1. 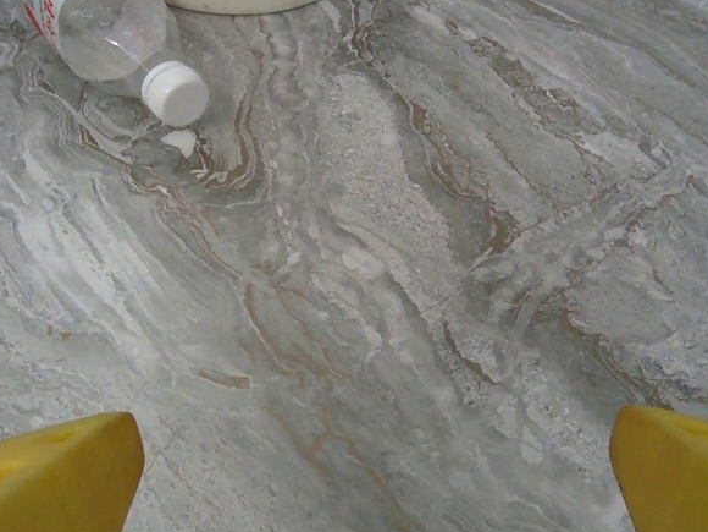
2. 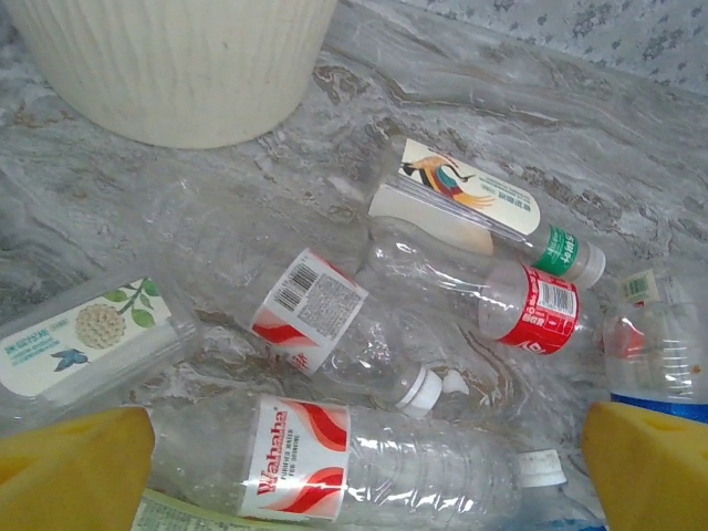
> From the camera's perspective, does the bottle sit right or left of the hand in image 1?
Left
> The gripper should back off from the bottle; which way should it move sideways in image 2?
Left
